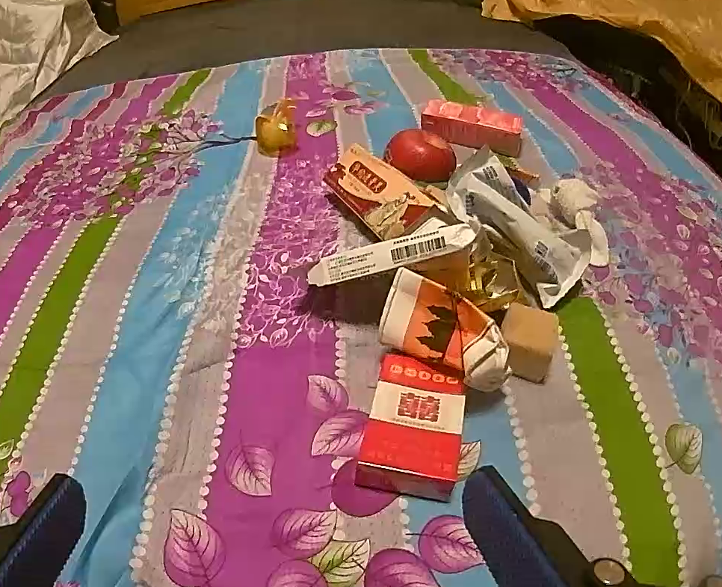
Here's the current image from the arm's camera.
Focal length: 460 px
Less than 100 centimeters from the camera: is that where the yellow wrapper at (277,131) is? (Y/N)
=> Y.
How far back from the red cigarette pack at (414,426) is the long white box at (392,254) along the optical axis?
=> 4.9 centimeters.
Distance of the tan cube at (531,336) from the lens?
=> 29.7 centimeters.
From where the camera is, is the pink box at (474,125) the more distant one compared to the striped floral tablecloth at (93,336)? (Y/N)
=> Y.
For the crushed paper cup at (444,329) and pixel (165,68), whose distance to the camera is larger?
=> Pixel (165,68).
